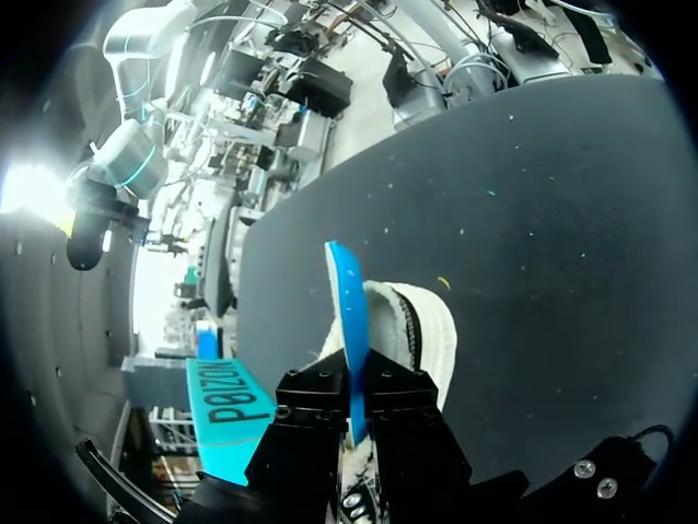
**What's the depth to the shoe at pixel (420, 319) in cm? Leave out the unit.**
11.4

**From the camera's point of view, is the spot at (260, 134) or the thin blue insole at pixel (346, 317) farther away?**
spot at (260, 134)

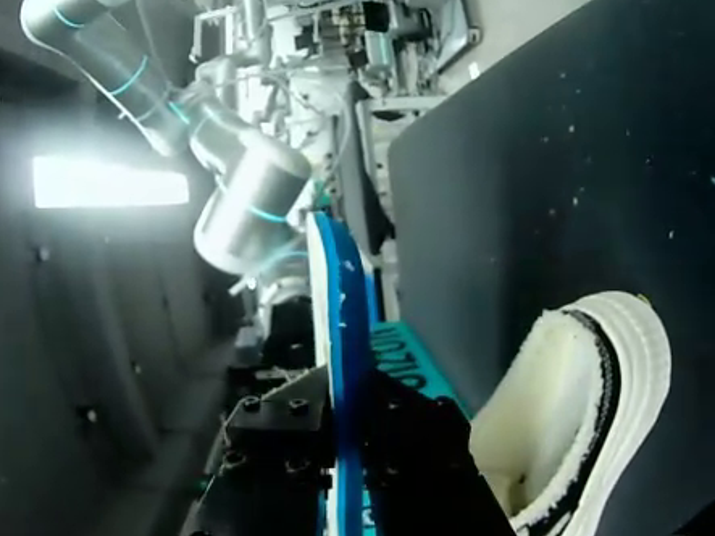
**What's the depth to the insole at pixel (346, 336) in cm? Leave out the unit.**
9.5

**From the camera's point of view, is the spot at (496, 157) or the spot at (97, 112) farther away?**
spot at (97, 112)

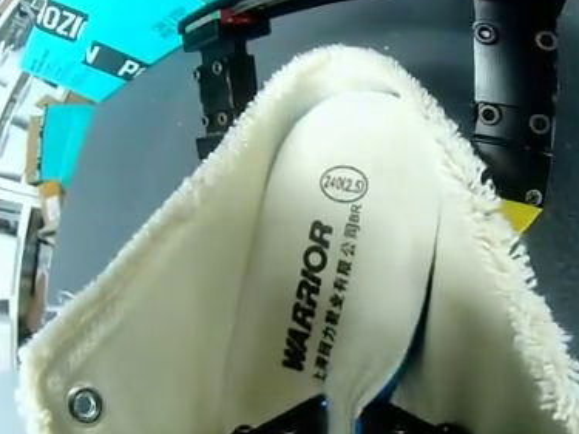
**What's the depth to the spot at (417, 311) in cm? Leave out the unit.**
8.0

**From the camera's point of view, is the white printed insole at pixel (341, 237) or the spot at (482, 337) farther away?**
white printed insole at pixel (341, 237)

